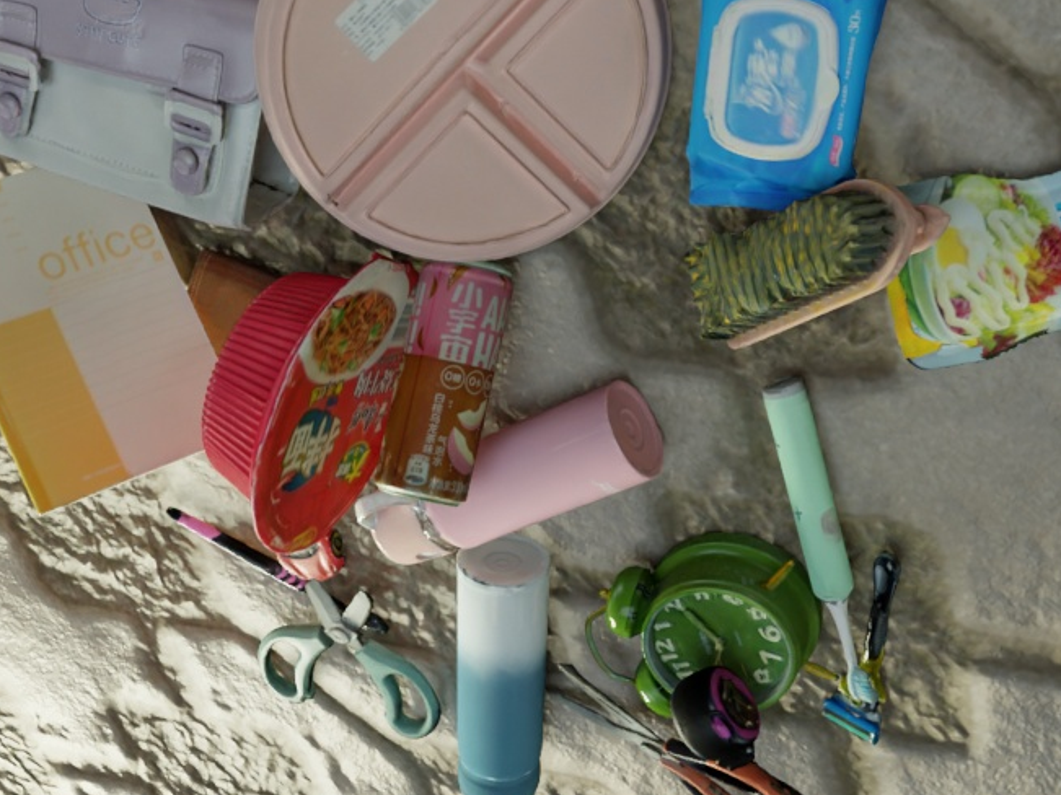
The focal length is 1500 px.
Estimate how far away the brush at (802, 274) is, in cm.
79.9
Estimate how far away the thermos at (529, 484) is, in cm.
95.5
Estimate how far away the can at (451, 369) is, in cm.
90.4
